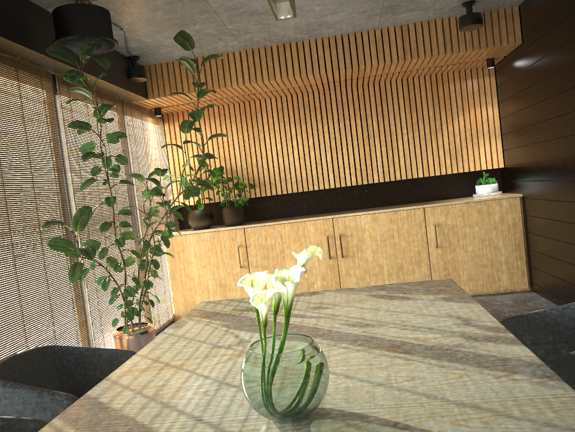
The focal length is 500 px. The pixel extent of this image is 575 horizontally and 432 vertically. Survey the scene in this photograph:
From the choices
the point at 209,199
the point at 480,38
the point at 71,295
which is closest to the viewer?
the point at 71,295

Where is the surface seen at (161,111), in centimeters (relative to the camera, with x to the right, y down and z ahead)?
(-187, -155, 737)

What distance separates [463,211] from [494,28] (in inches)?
88.6

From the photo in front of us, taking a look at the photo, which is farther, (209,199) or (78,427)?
(209,199)

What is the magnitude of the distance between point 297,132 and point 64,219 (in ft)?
12.2

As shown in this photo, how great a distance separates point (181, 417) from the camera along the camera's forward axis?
68.2 inches

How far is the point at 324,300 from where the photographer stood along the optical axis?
10.7 feet

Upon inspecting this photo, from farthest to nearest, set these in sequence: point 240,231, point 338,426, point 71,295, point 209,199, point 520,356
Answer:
point 209,199 > point 240,231 > point 71,295 > point 520,356 > point 338,426

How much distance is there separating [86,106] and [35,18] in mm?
1269

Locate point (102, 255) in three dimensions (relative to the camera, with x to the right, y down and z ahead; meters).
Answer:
(-1.81, 0.38, 4.88)

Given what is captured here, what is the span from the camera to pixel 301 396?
1.51 meters

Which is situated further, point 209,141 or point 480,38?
point 209,141

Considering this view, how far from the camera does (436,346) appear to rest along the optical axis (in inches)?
84.0

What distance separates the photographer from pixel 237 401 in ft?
5.93

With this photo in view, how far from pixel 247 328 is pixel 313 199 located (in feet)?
16.1

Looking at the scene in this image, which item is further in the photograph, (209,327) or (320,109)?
(320,109)

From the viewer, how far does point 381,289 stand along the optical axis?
3.37m

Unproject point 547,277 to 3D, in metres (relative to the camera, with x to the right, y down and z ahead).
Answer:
(3.09, 0.73, 5.91)

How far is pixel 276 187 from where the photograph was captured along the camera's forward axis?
7658 millimetres

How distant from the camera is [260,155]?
7.47 m

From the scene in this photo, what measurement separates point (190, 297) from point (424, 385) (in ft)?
18.6

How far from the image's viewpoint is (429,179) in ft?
24.2

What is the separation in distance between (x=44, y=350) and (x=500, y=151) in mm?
6273
